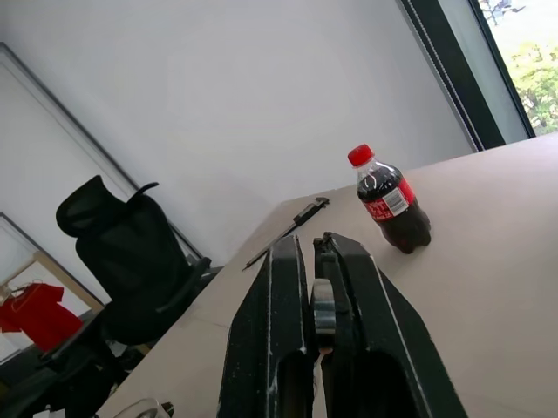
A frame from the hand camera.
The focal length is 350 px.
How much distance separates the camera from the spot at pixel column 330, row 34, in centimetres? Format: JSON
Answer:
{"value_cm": 86.7}
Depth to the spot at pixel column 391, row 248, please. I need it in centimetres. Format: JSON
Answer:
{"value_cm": 48.0}
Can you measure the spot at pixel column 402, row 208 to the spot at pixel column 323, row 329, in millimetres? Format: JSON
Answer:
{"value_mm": 384}
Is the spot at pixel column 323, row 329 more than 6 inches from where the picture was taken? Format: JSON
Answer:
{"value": false}
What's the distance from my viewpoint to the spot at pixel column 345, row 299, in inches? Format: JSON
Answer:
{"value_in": 2.7}
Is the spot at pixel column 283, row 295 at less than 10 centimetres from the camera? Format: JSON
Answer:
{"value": true}
